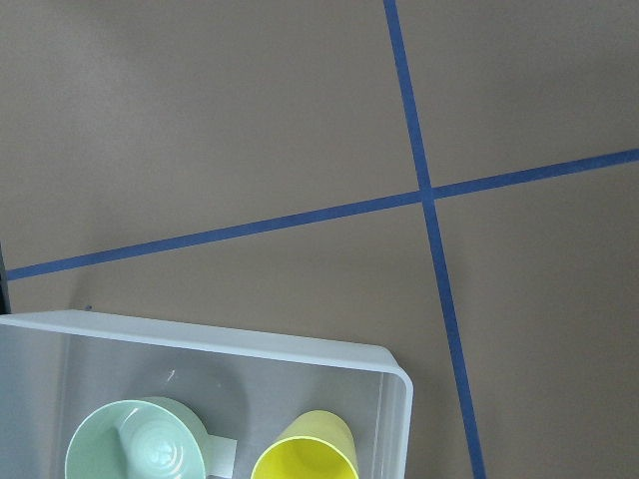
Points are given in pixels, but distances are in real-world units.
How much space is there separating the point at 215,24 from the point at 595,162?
1.147 ft

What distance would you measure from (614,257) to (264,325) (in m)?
0.30

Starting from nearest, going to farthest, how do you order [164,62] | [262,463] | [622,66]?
[262,463], [622,66], [164,62]

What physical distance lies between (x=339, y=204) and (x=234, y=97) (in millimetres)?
136

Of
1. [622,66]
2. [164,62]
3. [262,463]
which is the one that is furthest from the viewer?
[164,62]

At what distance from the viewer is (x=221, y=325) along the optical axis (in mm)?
415

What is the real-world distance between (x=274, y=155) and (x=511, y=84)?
21.0 centimetres

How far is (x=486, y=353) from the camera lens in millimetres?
385

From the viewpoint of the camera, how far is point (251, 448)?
407 millimetres

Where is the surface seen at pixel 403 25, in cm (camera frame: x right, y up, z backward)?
(7.2, 18.7, -40.1)

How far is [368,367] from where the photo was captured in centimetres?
30.0

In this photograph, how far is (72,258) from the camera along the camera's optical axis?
434mm

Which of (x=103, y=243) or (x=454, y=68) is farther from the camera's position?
(x=103, y=243)

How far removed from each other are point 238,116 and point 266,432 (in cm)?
28.1

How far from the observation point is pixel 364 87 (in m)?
0.40

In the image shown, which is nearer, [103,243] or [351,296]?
[351,296]

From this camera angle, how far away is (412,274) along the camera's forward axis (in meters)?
0.39

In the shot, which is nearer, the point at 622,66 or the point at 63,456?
the point at 622,66

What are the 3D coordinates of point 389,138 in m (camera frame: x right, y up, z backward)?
(0.060, 0.090, -0.399)

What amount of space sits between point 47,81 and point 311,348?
0.36 m

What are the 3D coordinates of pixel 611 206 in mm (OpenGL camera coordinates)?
(236, 29, -376)

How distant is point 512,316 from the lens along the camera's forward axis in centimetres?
38.3

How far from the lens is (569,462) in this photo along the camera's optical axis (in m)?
0.38
